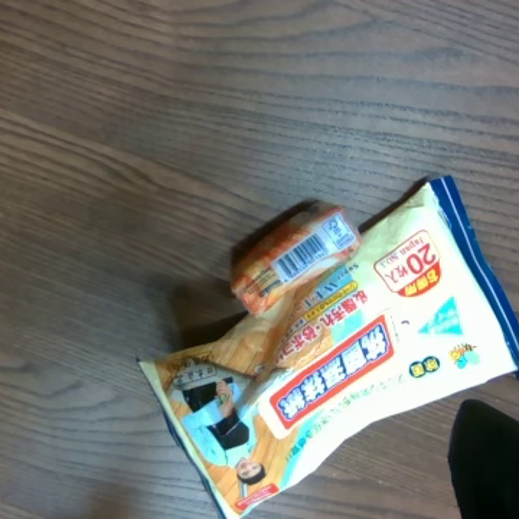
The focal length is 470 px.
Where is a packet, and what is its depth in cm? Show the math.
Position in the image: (385, 333)
Endpoints: (172, 432), (489, 270)
Span in the image = sqrt((489 - 172)**2 + (432 - 270)**2) = 356 px
Physical span ~ 21.8 cm
Distance = focal length * physical span / span in the image = 470 * 21.8 / 356 = 28.8 cm
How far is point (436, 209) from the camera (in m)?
0.278
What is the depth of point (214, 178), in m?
0.300
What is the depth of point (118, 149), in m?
0.301
